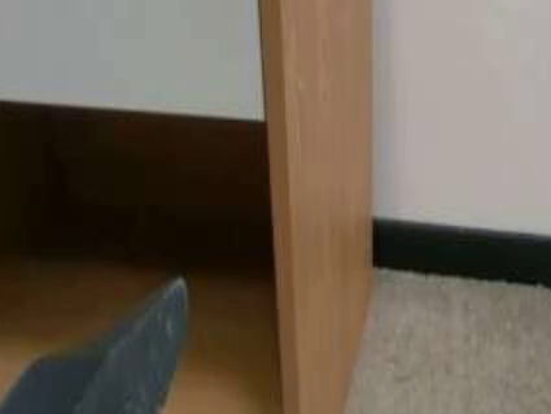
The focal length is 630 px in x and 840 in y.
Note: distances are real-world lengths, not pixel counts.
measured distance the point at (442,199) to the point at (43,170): 480 mm
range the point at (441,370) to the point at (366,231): 146 mm
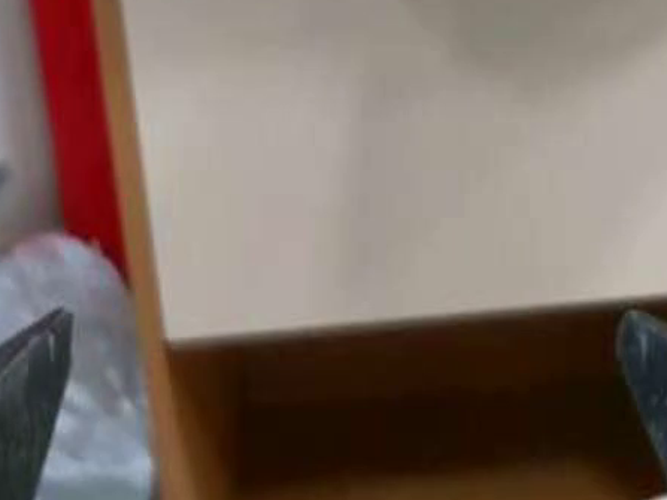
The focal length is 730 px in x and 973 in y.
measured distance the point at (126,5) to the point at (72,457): 185 mm
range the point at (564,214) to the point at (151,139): 193 mm
